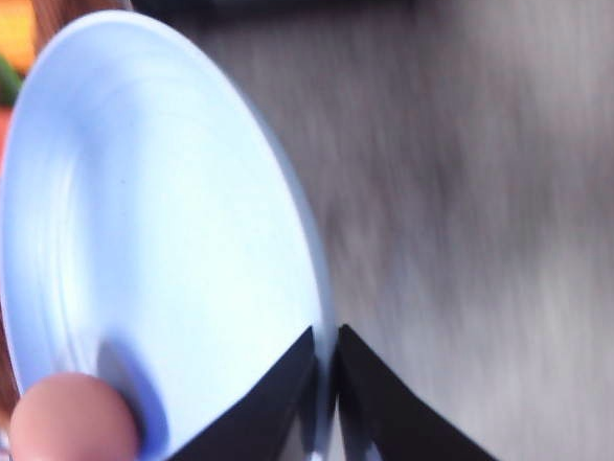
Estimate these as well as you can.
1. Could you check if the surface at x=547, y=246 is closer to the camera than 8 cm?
No.
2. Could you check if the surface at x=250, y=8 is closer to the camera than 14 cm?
No.
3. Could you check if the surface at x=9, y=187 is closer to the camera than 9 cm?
No.
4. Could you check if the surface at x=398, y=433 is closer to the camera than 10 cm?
Yes.
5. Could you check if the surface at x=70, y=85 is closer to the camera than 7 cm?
No.
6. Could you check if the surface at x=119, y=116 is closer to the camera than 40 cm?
Yes.
